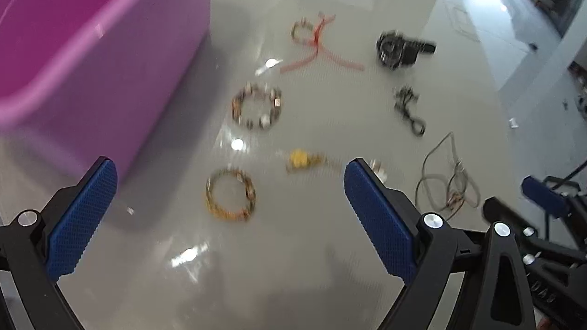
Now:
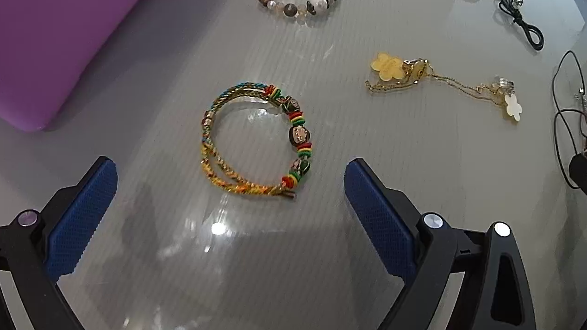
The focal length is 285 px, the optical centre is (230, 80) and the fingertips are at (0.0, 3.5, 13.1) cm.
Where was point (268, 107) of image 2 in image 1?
[236, 179]
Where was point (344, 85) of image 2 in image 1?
[275, 168]
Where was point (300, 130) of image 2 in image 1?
[251, 191]
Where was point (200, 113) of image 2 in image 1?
[203, 180]
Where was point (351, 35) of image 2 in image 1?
[282, 139]
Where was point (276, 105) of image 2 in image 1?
[240, 179]
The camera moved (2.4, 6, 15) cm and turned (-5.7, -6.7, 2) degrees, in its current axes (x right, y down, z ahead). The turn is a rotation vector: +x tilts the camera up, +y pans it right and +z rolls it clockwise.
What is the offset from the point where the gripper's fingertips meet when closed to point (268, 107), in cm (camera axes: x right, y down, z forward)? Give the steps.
Same point in image 1: (236, 179)
Lens distortion: too large to triangulate
Estimated depth ~ 14.0 cm
Right of the camera = (x - centre x) * depth / focal length = (268 - 230) * 14.0 / 285 = 1.9 cm
Down from the camera = (y - centre y) * depth / focal length = (107 - 80) * 14.0 / 285 = 1.3 cm
Offset = (right, down, depth) - fingertips = (1.9, 1.3, 14.0) - (0.0, 3.5, 13.1) = (1.9, -2.2, 0.9) cm
Between the fingers? no
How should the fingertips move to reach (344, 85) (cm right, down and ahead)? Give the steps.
Same point in image 1: (275, 168)
Lens distortion: too large to triangulate
Estimated depth ~ 14.1 cm
Right of the camera ~ 5.9 cm
Down from the camera ~ 0.3 cm
Offset = (right, down, depth) - fingertips = (5.9, 0.3, 14.1) - (0.0, 3.5, 13.1) = (5.9, -3.2, 1.0) cm
Between the fingers? no
